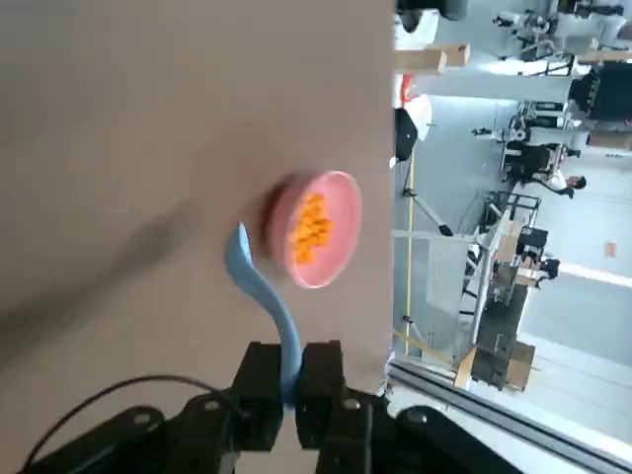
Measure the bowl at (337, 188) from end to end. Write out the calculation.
Actual size ≈ 12.8 cm
Edges: (314, 174), (314, 287)
Apparent size = 287 − 174 = 113 px
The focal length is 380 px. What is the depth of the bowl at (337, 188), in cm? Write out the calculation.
Distance = focal length × actual size ÷ apparent size = 380 × 12.8 ÷ 113 = 43.0 cm
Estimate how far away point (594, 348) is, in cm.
476.0
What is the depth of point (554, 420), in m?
3.804
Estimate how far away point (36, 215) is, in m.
0.234
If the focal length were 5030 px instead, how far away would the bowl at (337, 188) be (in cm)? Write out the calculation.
Distance = focal length × actual size ÷ apparent size = 5030 × 12.8 ÷ 113 = 569.8 cm
